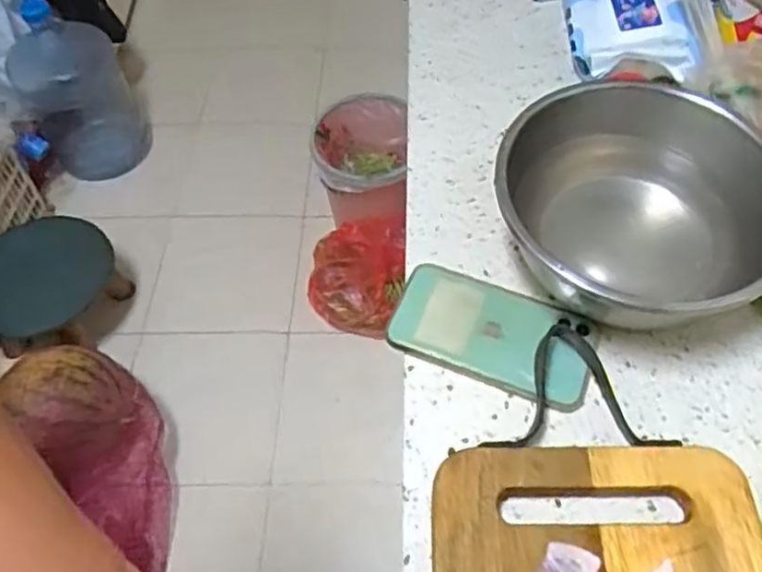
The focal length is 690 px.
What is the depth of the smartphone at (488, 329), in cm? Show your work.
Edge pixels: (397, 304), (589, 377)
Physical size parallel to the image plane ≈ 15.6 cm
Size in pixels = √((589 − 397)² + (377 − 304)²) = 205 px
Distance from the camera = focal length × physical size / size in pixels = 690 × 15.6 / 205 = 52.5 cm
